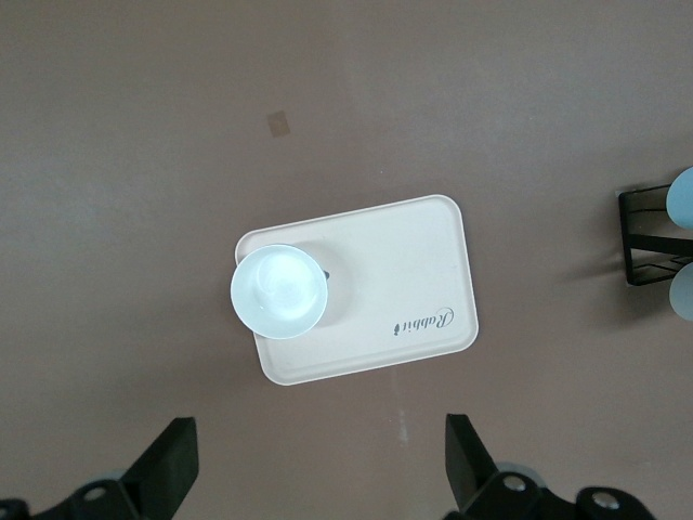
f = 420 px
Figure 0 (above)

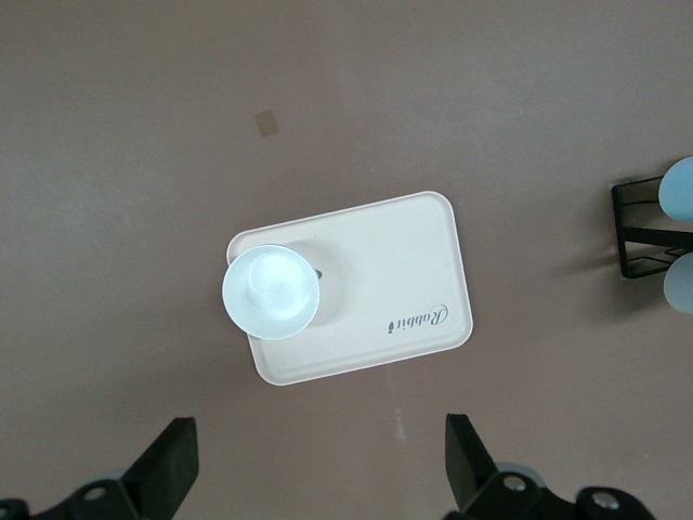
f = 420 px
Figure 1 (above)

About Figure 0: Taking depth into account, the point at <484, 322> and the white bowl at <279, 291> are 28.7 centimeters apart.
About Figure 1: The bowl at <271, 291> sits 55.6 centimeters from the camera.
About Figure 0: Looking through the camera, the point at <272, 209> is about 55.8 centimeters away.
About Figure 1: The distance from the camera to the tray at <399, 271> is 57.0 centimeters.
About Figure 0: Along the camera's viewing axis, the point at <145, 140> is 54.1 centimeters out.
